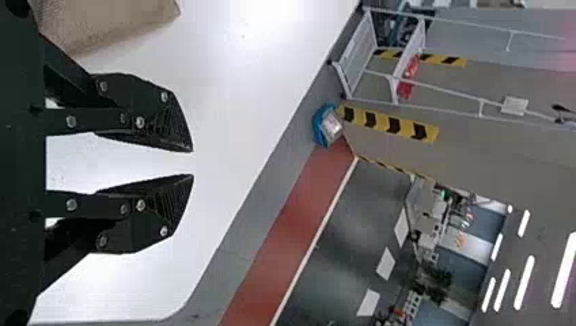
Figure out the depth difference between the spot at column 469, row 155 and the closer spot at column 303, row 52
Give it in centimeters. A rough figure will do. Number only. 147
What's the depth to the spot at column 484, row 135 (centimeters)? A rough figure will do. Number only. 190
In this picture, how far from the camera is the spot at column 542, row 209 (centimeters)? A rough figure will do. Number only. 214
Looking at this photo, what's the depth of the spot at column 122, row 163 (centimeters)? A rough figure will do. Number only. 33
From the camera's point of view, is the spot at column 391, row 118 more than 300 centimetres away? no
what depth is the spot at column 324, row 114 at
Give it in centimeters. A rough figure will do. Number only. 216
